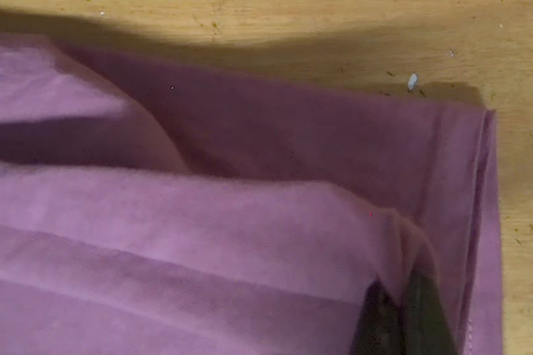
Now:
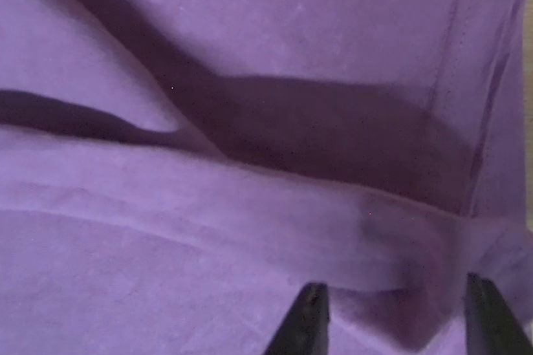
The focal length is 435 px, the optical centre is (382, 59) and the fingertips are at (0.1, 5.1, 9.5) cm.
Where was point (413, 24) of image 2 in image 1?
[404, 136]
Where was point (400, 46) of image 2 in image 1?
[394, 154]
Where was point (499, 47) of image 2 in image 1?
[476, 156]
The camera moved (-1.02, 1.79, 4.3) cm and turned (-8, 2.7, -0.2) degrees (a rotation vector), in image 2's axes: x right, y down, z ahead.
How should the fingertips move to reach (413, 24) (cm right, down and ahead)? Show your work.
Match in image 1: (404, 136)
Lens distortion: small, but non-square pixels can throw off triangulation
Depth by eye ≈ 15.9 cm
Right of the camera = (x - centre x) × depth / focal length = (413 - 382) × 15.9 / 435 = 1.1 cm
Down from the camera = (y - centre y) × depth / focal length = (24 - 59) × 15.9 / 435 = -1.3 cm
From the fingertips = (right, down, depth) - fingertips = (1.1, -1.3, 15.9) - (0.1, 5.1, 9.5) = (1.0, -6.4, 6.4) cm
Between the fingers? no
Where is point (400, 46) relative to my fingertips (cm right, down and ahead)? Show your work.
Match in image 1: (394, 154)
Lens distortion: small, but non-square pixels can throw off triangulation
Depth by eye ≈ 15.7 cm
Right of the camera = (x - centre x) × depth / focal length = (400 - 382) × 15.7 / 435 = 0.6 cm
Down from the camera = (y - centre y) × depth / focal length = (46 - 59) × 15.7 / 435 = -0.5 cm
From the fingertips = (right, down, depth) - fingertips = (0.6, -0.5, 15.7) - (0.1, 5.1, 9.5) = (0.5, -5.6, 6.2) cm
Between the fingers? no
